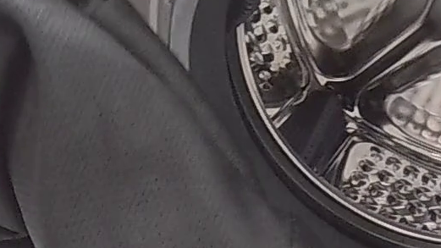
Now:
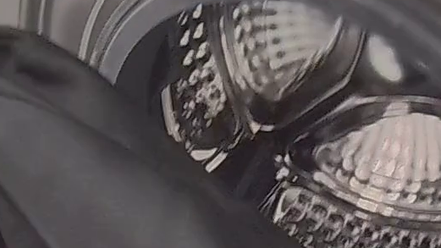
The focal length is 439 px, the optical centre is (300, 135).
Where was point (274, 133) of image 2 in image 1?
[343, 85]
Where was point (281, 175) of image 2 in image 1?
[350, 129]
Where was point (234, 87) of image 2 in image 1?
[299, 39]
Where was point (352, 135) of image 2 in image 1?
[423, 84]
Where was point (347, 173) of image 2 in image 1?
[419, 125]
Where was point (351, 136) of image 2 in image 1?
[422, 86]
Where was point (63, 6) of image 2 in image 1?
out of view
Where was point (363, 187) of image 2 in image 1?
[436, 139]
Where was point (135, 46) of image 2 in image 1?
out of view
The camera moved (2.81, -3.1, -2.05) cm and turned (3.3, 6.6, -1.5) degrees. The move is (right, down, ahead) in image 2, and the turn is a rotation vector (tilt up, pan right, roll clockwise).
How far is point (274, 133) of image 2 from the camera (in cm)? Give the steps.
Same point in image 1: (343, 85)
Lens distortion: small
Corrected for the turn = (343, 85) rotated by (-3.3, -6.6, 1.5) degrees = (293, 111)
Shift in y = 111 - 133 = -22 px
Pixels from centre = 111 - 135 = -24 px
Depth = (focal length × move down - pixels from centre × move ahead) / shift = (439 × (-3.1) - (-24) × (-2.05)) / (-22) = (-1360.9 - 49.2) / (-22) = -1410.1 / (-22) = 64.1 cm
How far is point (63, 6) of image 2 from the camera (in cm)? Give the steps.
Same point in image 1: out of view, so can't triangulate
Depth ≈ 26.4 cm
